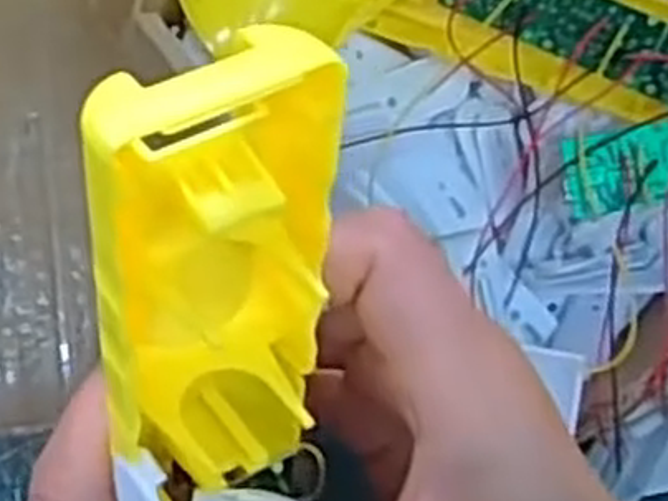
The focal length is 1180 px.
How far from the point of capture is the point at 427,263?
0.781 feet

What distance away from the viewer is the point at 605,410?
37.7 cm

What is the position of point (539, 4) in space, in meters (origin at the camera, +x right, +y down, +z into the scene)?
(0.064, -0.078, 0.387)

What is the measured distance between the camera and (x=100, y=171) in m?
0.174

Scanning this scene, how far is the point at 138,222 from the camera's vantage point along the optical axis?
18.6cm

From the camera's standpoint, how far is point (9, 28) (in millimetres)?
403

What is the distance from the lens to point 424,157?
419 millimetres

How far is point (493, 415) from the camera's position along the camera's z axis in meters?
0.233

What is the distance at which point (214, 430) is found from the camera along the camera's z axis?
238 mm

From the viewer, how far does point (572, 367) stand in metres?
0.374
